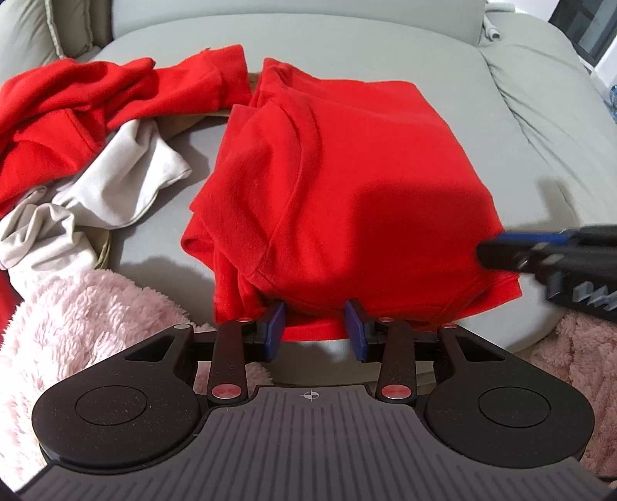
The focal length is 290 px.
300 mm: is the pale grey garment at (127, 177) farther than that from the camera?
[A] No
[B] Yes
[A] No

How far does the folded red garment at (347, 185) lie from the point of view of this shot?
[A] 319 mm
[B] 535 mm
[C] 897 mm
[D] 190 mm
[D] 190 mm

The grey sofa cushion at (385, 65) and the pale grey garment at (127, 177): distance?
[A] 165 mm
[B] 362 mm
[B] 362 mm

